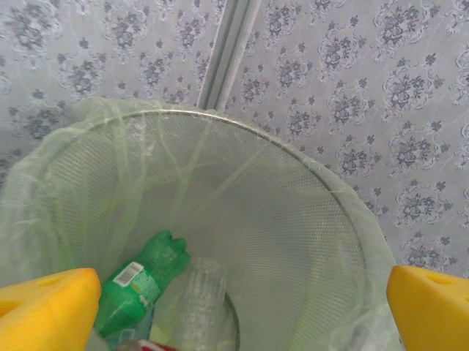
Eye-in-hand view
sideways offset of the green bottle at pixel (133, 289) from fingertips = Left: 11.9 cm.
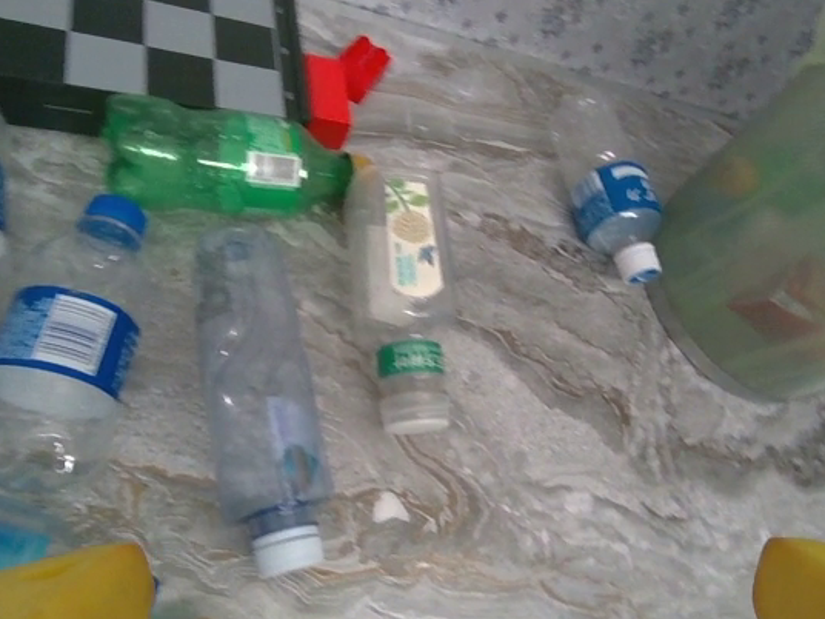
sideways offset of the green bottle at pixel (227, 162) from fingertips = Left: 12.5 cm.
